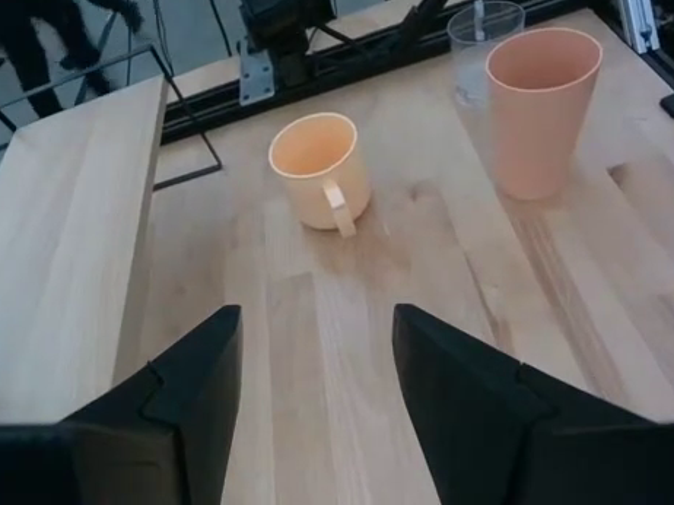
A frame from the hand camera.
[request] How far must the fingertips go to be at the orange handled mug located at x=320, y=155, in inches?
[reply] 15.5
